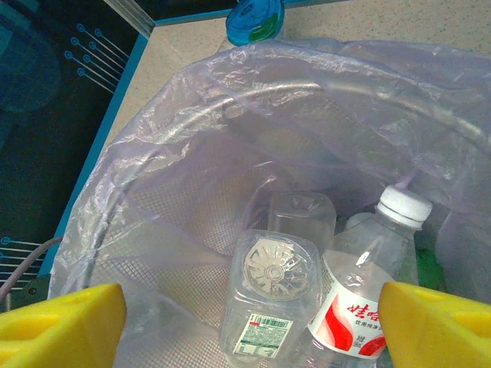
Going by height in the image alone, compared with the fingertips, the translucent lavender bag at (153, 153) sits higher.
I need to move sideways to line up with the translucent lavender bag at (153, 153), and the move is 6.4 cm left.
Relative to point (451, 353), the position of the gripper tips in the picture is higher.
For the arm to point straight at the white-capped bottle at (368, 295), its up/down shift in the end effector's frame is 8.2 cm down.
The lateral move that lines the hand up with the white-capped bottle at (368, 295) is 8.0 cm right.
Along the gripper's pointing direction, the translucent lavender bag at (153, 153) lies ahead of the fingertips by 12.0 cm.
